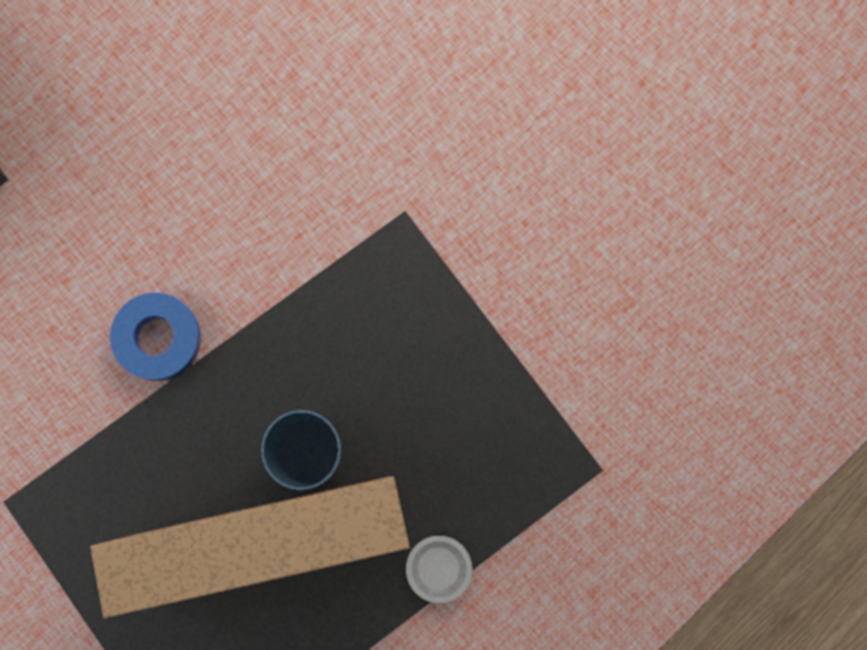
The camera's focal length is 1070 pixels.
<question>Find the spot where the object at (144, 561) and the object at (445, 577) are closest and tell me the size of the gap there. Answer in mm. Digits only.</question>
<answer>11</answer>
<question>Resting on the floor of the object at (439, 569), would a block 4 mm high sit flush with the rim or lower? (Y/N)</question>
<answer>Y</answer>
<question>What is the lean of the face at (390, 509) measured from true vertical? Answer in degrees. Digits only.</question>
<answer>90</answer>
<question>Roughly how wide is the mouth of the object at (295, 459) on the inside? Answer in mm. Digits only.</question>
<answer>53</answer>
